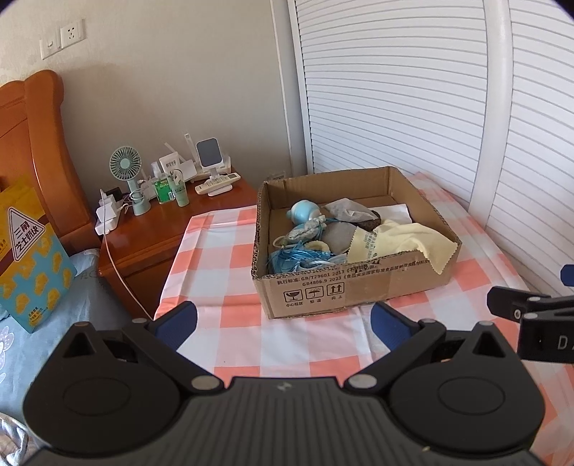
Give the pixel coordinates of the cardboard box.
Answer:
[344,290]

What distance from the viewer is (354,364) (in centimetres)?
26.1

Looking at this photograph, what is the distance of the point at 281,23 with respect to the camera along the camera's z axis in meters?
0.74

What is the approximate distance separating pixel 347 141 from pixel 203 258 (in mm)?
612

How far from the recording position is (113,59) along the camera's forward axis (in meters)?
0.59

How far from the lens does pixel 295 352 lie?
28.5cm

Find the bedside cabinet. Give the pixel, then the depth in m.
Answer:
(144, 237), 0.621 m

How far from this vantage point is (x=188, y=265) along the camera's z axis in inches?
16.72

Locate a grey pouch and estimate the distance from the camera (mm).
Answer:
[348,212], 383 mm

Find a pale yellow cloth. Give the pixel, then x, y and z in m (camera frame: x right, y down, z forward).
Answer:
(413, 244), at (0.141, 0.005, 0.270)

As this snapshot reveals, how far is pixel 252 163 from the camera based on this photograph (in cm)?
104.2

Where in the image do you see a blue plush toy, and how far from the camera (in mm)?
[303, 213], 411 mm

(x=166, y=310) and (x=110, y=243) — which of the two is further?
(x=110, y=243)

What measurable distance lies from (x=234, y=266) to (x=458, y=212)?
424 mm

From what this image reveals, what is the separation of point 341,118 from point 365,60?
23.5cm

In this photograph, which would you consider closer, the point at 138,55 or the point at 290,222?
the point at 290,222

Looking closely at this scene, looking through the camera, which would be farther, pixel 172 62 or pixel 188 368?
pixel 172 62

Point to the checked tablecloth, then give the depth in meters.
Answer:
[230,258], 0.428 meters

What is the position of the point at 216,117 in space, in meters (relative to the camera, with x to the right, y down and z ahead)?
(-0.244, -0.440, 0.877)

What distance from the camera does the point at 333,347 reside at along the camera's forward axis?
0.927 feet

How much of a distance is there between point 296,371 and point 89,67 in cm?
100.2

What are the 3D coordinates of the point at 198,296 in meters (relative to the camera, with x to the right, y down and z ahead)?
(-0.123, 0.082, 0.367)

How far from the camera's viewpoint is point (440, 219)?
314 millimetres
